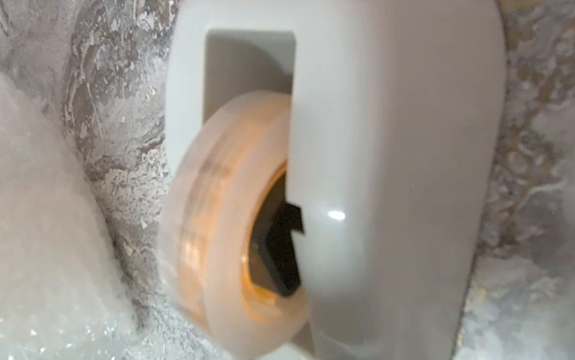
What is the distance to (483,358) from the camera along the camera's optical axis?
121 mm

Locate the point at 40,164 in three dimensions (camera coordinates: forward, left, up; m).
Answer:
(0.192, 0.108, 0.006)

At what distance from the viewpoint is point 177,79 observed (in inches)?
3.85

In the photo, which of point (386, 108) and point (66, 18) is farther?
point (66, 18)

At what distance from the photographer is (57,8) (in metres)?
0.223

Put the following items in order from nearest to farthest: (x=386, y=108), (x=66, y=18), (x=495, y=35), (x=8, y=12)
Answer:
1. (x=386, y=108)
2. (x=495, y=35)
3. (x=66, y=18)
4. (x=8, y=12)

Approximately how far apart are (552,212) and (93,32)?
0.189m

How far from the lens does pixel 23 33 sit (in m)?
0.253

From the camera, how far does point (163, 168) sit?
0.187 m

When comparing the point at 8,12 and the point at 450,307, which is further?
the point at 8,12

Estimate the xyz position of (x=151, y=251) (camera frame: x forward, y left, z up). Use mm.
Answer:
(202, 61, -29)

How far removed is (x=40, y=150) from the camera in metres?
0.194

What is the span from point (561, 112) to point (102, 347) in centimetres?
18.4

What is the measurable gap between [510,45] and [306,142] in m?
0.056

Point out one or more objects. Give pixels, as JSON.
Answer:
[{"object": "tape dispenser", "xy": [392, 163]}]

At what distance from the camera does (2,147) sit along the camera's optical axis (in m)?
0.179

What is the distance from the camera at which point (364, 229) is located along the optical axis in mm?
78
